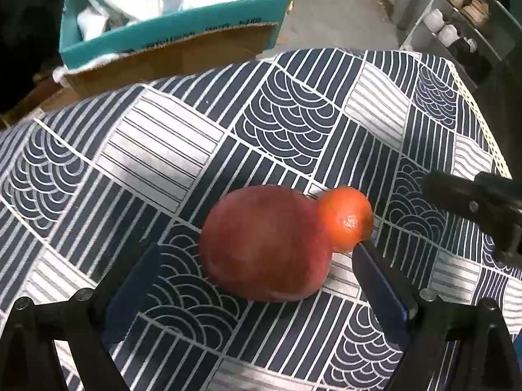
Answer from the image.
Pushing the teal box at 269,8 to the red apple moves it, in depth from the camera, closer
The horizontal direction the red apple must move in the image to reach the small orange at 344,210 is right.
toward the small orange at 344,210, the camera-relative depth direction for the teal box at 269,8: closer
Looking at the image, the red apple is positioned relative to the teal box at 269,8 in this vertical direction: down.
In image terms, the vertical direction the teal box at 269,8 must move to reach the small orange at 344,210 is down.
